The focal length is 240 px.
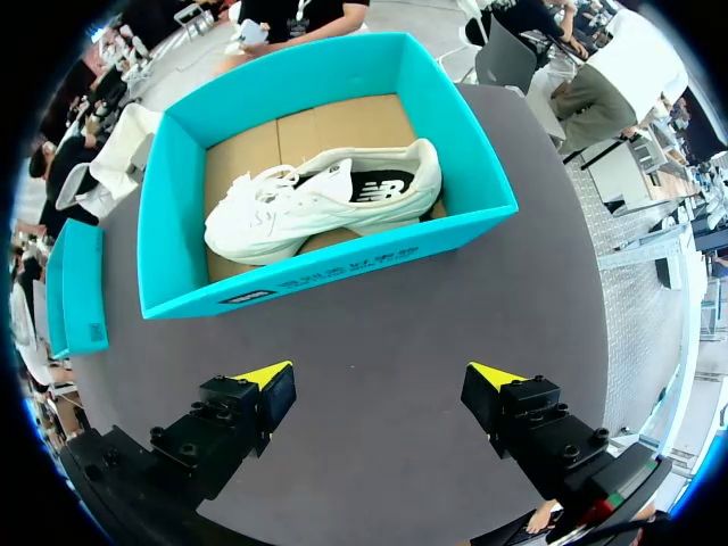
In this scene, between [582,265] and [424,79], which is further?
[582,265]

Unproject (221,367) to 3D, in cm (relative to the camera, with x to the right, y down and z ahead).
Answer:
(-23.6, 13.1, 28.1)

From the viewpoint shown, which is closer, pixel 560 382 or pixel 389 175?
pixel 389 175

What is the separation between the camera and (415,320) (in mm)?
303

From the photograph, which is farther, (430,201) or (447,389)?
(447,389)

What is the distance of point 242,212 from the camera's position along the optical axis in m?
0.217

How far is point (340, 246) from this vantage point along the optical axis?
0.537 feet

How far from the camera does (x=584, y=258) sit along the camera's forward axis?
33.0 cm

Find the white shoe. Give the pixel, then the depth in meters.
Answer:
(324,199), 0.191 meters

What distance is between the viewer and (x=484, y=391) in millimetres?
86

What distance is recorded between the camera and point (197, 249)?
10.41 inches

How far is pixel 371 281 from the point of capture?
304mm

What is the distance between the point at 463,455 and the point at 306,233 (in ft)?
1.271

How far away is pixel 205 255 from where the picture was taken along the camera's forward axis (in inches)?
11.19

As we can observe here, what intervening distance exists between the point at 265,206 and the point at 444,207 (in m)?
0.227

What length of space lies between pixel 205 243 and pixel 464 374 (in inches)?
16.65

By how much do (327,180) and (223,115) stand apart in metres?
0.259

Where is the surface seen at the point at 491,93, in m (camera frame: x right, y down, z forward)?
(0.238, -0.397, 0.355)
